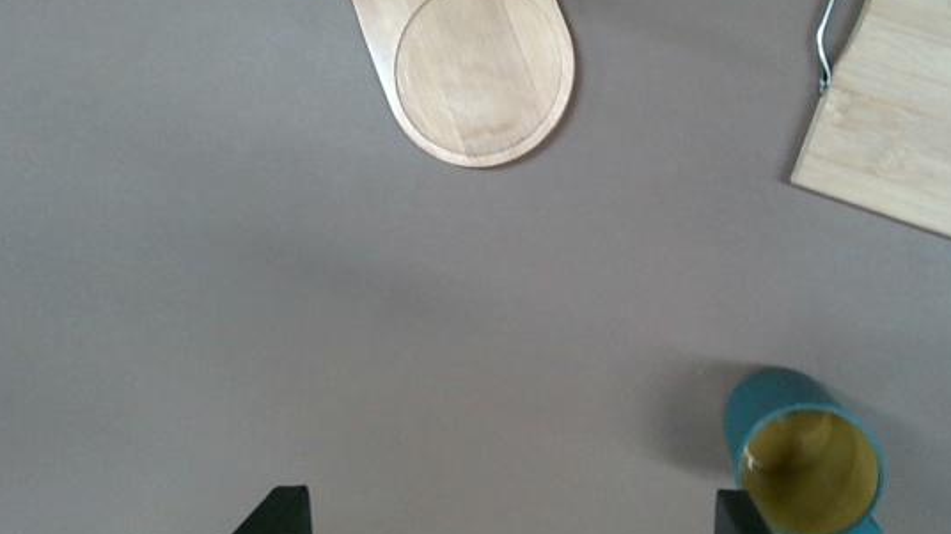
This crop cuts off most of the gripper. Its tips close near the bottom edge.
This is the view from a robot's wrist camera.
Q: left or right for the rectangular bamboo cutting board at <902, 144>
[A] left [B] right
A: [B]
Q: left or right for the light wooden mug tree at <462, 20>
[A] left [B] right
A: [A]
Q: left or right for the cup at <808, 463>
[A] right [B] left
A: [A]
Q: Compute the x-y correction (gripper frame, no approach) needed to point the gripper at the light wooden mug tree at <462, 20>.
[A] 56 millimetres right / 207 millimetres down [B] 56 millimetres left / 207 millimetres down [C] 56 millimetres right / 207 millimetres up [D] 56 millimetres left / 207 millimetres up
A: [D]
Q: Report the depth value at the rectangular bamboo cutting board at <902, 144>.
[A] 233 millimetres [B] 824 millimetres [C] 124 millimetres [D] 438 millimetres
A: [D]
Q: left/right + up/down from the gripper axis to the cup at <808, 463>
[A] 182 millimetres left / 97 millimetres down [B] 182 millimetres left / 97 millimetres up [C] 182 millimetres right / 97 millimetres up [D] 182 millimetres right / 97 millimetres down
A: [D]
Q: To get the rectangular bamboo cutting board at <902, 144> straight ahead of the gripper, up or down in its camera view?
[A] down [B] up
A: [B]
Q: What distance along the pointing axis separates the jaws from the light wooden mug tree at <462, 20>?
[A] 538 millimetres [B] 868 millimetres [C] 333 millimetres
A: [C]
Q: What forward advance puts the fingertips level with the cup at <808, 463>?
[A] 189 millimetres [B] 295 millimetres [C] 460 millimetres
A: [B]
